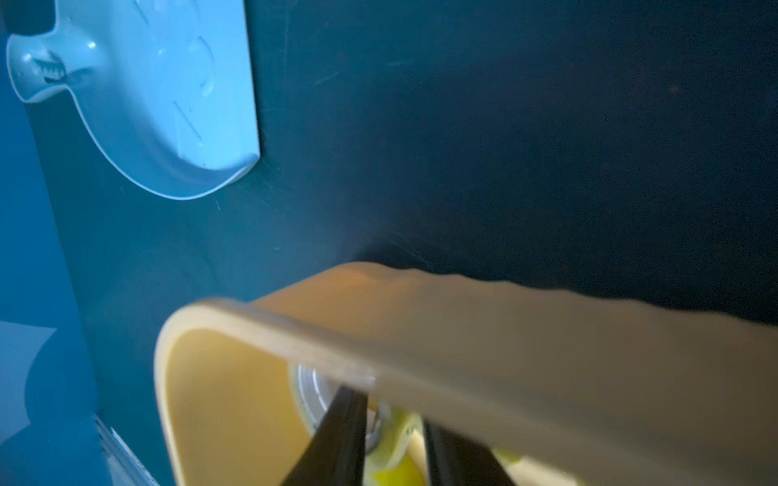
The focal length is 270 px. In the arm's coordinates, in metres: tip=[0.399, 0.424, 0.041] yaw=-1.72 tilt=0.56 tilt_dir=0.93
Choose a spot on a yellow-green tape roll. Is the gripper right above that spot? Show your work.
Yellow-green tape roll: at (392, 450)
Going straight down, the gripper lands at: (414, 355)
Error right in the image ≈ 0.001 m
Error up in the image ≈ -0.023 m
Image right, in the arm's axes = (cos(yaw), sin(yaw)) = (cos(-1.72), sin(-1.72)) = (-0.149, -0.989)
Image up, in the arm's axes = (-sin(yaw), cos(yaw)) = (0.989, -0.149)
Move = error right × image right + error up × image up = 0.001 × (-0.149, -0.989) + (-0.023) × (0.989, -0.149) = (-0.023, 0.002) m
Goal = tip + move = (0.399, 0.424) + (-0.023, 0.002) = (0.376, 0.426) m
Length of the move = √((-0.023)² + 0.002²) = 0.023 m
Lined up (within 0.02 m)? 0.023 ≥ 0.02, so no
